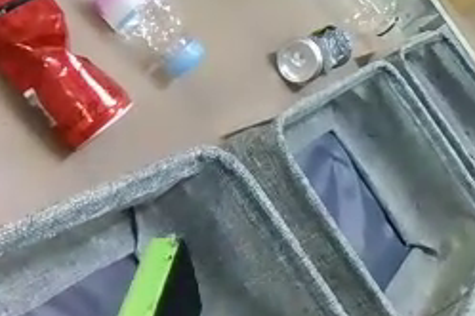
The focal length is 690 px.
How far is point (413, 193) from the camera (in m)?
0.719
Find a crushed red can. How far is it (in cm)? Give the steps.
Position in the image: (14, 19)
Opposite edges: (7, 79), (66, 30)
Span in the image = sqrt((66 - 7)^2 + (79 - 30)^2) = 77 px
Real span ≈ 4.8 cm
Distance = focal length * real span / span in the image = 690 * 4.8 / 77 = 43.0 cm
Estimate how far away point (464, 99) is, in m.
1.046
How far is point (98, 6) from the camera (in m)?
0.520
